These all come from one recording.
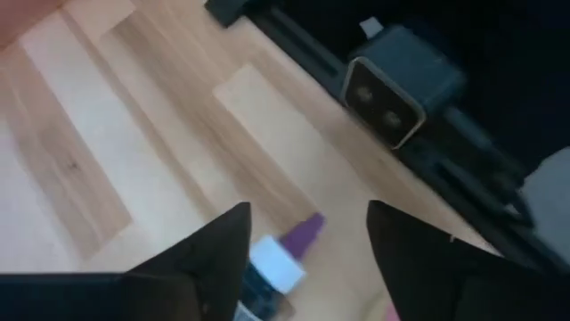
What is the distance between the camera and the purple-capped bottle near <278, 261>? 13.0 cm
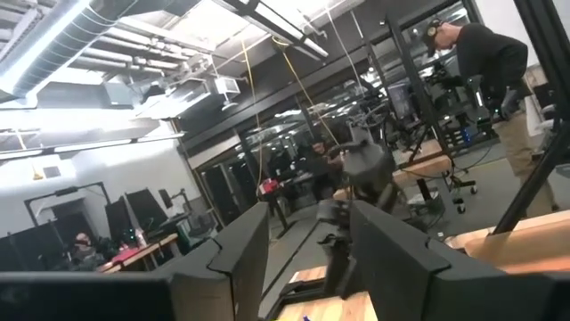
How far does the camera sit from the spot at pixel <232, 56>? 460.7 cm
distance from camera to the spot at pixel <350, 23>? 430.3 cm
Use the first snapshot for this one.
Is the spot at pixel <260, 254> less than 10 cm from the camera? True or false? False
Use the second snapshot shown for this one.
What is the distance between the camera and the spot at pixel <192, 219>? 520.0 cm
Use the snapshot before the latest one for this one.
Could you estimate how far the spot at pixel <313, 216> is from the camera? 16.4 cm
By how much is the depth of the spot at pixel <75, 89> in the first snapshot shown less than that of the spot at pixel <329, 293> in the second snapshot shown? 23.9 cm
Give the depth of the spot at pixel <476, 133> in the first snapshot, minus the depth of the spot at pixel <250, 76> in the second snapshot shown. -486.7 cm
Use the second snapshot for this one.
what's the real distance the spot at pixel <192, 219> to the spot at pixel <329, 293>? 513.5 cm
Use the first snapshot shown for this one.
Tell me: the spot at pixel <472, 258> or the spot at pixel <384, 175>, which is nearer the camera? The spot at pixel <472, 258>
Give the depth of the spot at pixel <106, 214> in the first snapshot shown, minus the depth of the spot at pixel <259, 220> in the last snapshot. 9.2 cm
